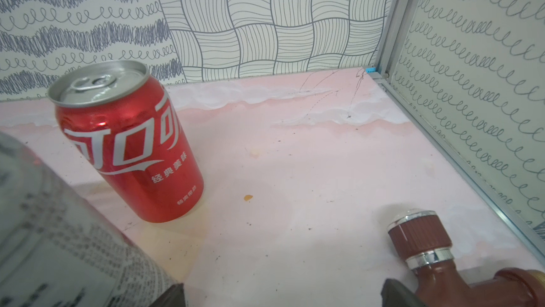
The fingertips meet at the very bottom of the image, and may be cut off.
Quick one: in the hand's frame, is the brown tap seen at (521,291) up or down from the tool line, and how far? The gripper should go 3.8 cm down.
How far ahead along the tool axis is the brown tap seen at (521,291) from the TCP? About 3.0 cm, forward only.
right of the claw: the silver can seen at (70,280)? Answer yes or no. No
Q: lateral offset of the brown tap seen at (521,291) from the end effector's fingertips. It comes to 15.5 cm right.
